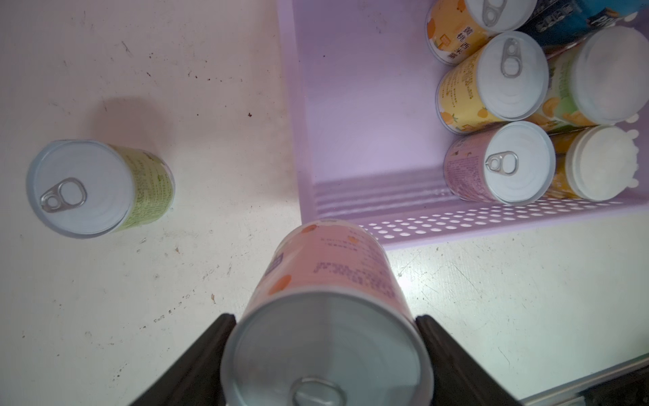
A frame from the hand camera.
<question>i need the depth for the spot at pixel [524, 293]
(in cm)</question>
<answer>29.7 centimeters</answer>
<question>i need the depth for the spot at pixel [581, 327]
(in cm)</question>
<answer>30.9 centimeters</answer>
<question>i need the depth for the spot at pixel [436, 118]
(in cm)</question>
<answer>26.9 centimeters</answer>
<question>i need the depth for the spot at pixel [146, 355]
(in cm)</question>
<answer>24.9 centimeters</answer>
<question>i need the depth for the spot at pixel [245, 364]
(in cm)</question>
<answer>7.2 centimeters</answer>
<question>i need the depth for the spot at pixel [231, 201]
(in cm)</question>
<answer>24.9 centimeters</answer>
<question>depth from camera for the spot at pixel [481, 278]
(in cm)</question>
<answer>28.9 centimeters</answer>
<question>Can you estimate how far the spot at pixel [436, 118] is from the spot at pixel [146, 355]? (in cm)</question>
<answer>41.4 centimeters</answer>
